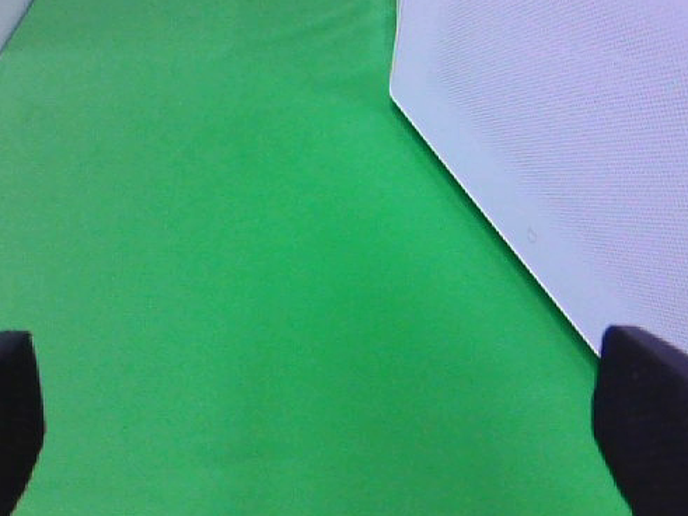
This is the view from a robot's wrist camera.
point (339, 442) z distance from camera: 0.396 metres
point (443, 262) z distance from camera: 0.473 metres
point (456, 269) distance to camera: 0.470 metres
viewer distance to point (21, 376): 0.113 metres
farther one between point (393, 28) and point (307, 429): point (393, 28)
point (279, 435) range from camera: 0.397 metres
